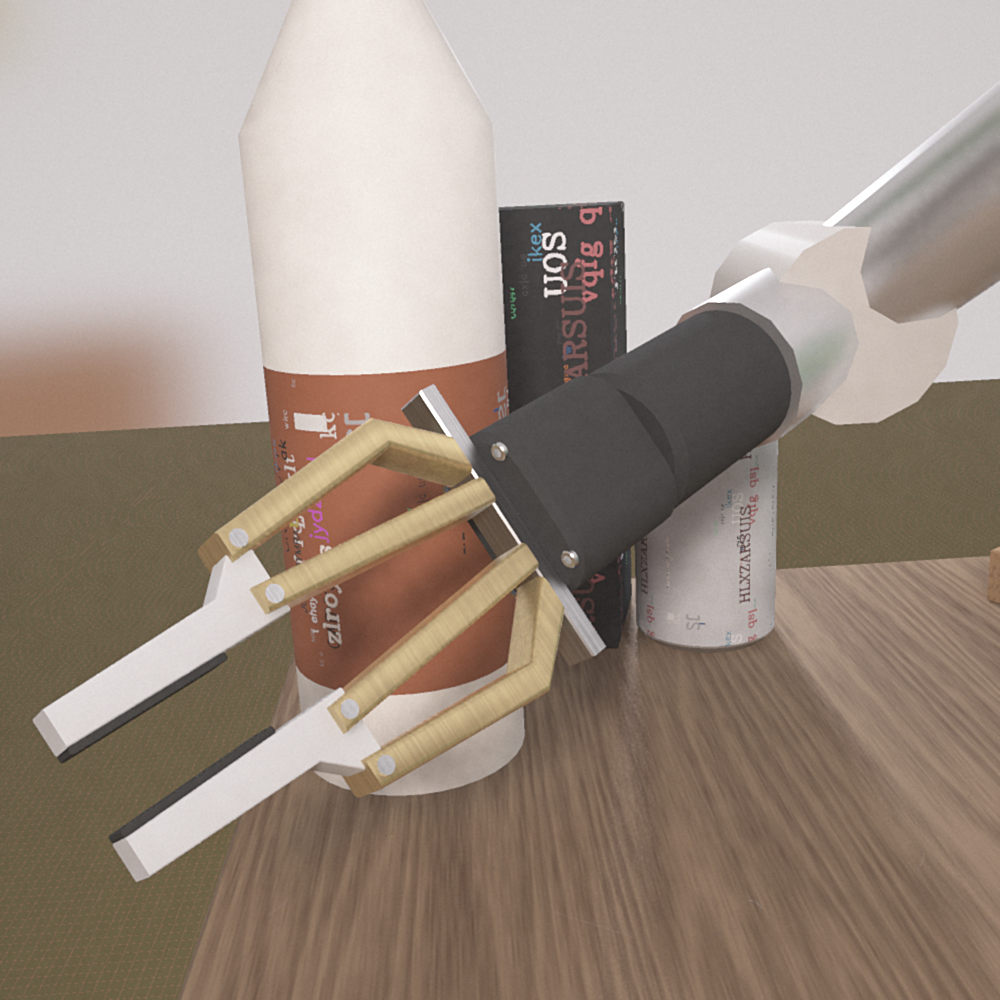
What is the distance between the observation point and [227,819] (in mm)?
230

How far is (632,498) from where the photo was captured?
1.021ft

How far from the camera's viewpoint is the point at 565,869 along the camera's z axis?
0.36 m

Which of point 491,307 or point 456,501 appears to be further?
point 491,307

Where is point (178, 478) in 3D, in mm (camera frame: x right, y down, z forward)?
(-1152, -77, 3985)

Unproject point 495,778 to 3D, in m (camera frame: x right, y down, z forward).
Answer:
(-0.002, 0.104, 0.414)

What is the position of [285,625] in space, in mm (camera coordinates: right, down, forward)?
(-495, 289, 2564)

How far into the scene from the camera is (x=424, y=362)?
14.41 inches

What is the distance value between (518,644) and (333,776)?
0.500 ft

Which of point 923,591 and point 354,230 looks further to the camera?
point 923,591

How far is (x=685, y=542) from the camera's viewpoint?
497mm

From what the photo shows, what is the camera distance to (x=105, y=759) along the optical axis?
198.6 centimetres

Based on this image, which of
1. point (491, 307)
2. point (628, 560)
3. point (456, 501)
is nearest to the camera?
point (456, 501)

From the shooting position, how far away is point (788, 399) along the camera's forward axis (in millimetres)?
367

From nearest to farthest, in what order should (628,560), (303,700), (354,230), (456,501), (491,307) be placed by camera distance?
(456,501) → (354,230) → (491,307) → (303,700) → (628,560)

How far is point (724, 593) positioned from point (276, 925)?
251 millimetres

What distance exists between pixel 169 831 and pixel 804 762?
0.26 metres

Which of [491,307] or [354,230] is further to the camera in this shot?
[491,307]

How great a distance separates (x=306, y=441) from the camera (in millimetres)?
378

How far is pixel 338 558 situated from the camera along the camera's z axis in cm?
26.4

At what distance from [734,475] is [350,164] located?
0.23 m

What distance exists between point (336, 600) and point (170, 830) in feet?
0.56

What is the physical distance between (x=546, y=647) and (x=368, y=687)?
54 mm
